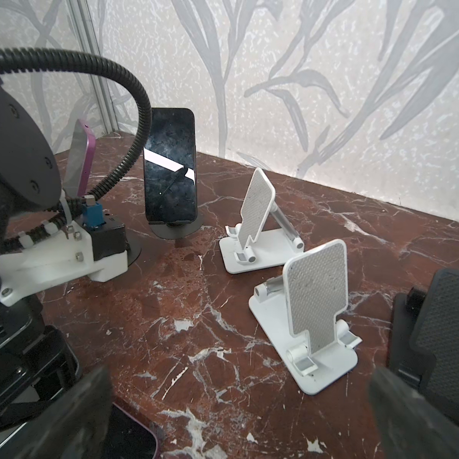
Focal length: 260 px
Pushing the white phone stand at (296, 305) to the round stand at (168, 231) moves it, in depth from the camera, farther
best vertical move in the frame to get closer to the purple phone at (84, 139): up
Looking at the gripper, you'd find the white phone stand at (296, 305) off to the right in this shot.
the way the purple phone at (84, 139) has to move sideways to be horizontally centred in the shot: right.
